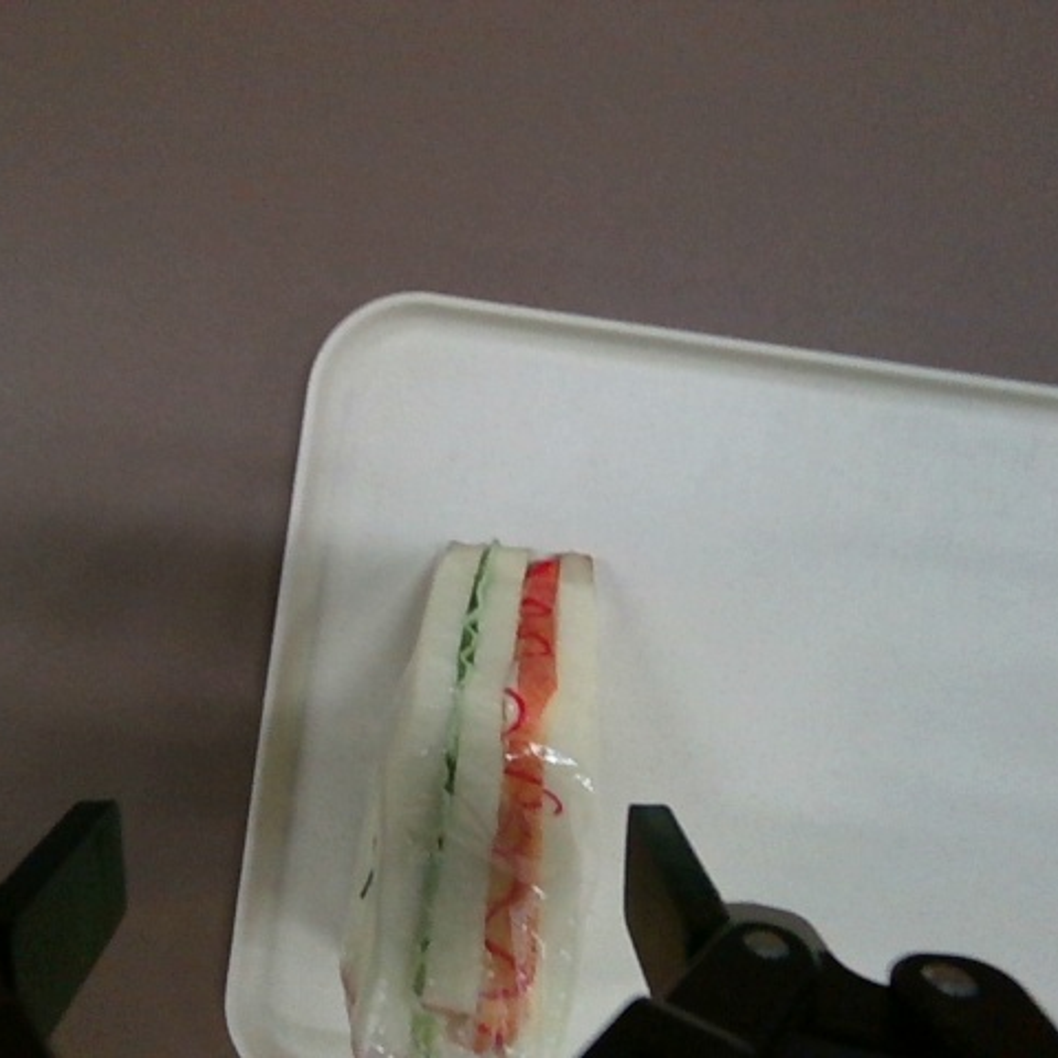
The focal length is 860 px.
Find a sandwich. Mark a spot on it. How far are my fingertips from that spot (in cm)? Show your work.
Where the fingertips would meet: pixel (381, 814), depth ≈ 16.3 cm
Sandwich: pixel (494, 803), depth ≈ 20.4 cm
Forward = object depth - fingertip depth = 20.4 - 16.3 = 4.1 cm
Right of the fingertips ≈ 2.4 cm
Down from the fingertips ≈ 1.0 cm
Straight-line distance = √(forward² + right² + down²) = √(4.1² + 2.4² + 1.0²) = 4.9 cm
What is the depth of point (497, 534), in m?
0.28
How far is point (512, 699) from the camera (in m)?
0.22
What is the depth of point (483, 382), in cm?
27.5
